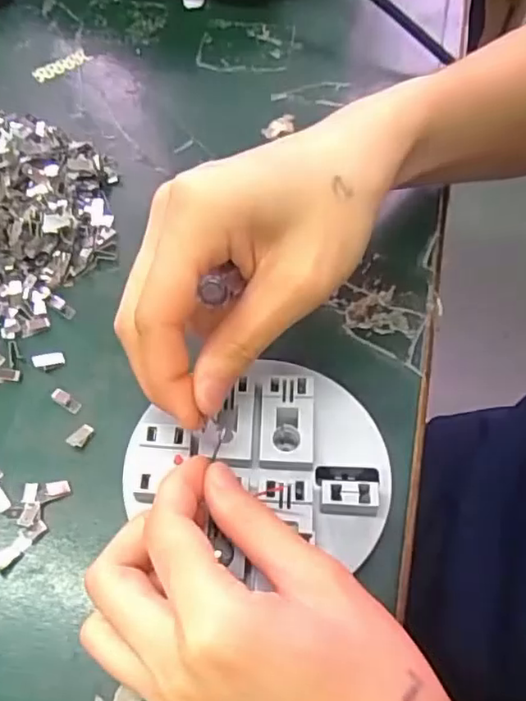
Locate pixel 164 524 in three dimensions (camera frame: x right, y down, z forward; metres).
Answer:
(-0.031, 0.054, 0.182)

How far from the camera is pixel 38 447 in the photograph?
0.258 m

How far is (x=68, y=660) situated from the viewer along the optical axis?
8.39 inches

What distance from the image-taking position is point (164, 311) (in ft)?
0.662

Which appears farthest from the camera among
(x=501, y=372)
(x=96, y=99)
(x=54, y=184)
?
(x=501, y=372)

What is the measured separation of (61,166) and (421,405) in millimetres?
221

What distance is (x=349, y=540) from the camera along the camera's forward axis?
0.230 m

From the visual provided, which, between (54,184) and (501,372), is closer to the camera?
(54,184)

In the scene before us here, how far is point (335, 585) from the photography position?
182mm

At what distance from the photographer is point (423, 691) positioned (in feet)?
0.537

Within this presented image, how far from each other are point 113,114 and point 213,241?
0.213 meters

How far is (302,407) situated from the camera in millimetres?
250

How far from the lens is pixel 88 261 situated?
311mm

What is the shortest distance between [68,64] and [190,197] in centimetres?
25.2

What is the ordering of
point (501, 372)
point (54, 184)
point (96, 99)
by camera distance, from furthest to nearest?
point (501, 372)
point (96, 99)
point (54, 184)

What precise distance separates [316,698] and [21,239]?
25.1cm

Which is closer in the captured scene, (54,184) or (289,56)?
(54,184)

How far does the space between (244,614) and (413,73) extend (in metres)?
0.347

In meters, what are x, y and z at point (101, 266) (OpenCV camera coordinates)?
(-0.084, -0.041, 0.311)

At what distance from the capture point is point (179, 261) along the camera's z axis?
19.9 cm

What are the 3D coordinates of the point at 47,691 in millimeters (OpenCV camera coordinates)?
(-80, 126, 207)

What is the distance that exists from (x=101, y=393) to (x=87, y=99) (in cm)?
19.9
